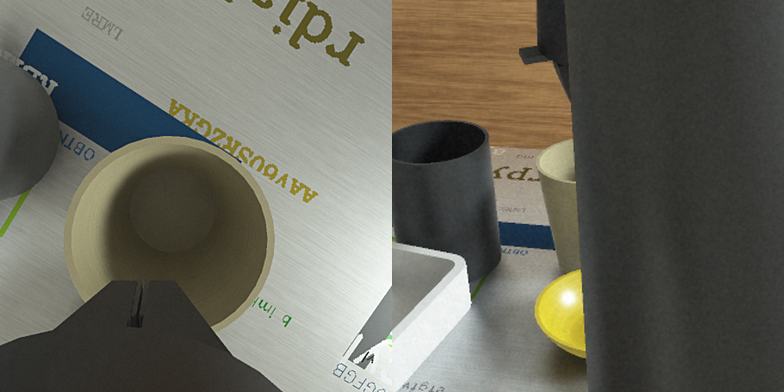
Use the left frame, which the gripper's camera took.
Input: In terms of distance from the camera, does pixel (282, 327) exceed pixel (4, 102)?
1) No
2) Yes
Output: 2) Yes
Input: 20 cm: is the cup at (172, 225) farther than that from the camera?
1) No
2) Yes
Output: 2) Yes
Input: What's the z-distance of pixel (329, 14) from the camera?
1) 24.7 cm
2) 48.1 cm
Output: 1) 24.7 cm
Input: From this vantage point, how far off is pixel (325, 155)?
1) 25.6 cm
2) 8.3 cm
3) 12.0 cm
4) 17.5 cm
Output: 1) 25.6 cm
Input: How far away from the viewer does pixel (234, 308) sit?
1) 29.9 cm
2) 16.8 cm
3) 53.4 cm
4) 95.2 cm
Output: 2) 16.8 cm
